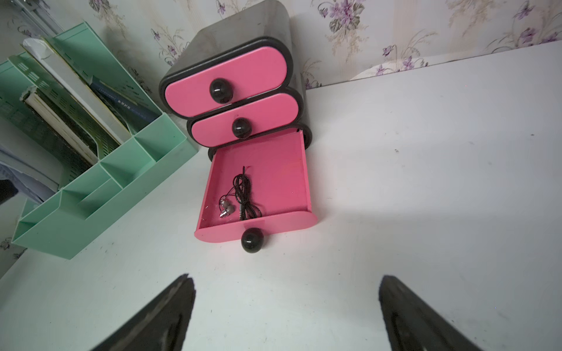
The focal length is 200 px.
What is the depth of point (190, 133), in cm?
33.2
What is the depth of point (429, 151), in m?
0.286
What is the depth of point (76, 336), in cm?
29.3
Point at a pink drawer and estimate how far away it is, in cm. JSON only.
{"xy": [274, 111], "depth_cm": 30.0}
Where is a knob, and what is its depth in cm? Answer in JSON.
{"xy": [221, 88], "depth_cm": 25.5}
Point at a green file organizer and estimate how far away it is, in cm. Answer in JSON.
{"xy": [59, 225], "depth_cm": 36.8}
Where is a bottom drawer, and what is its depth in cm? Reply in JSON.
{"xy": [272, 157], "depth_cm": 36.5}
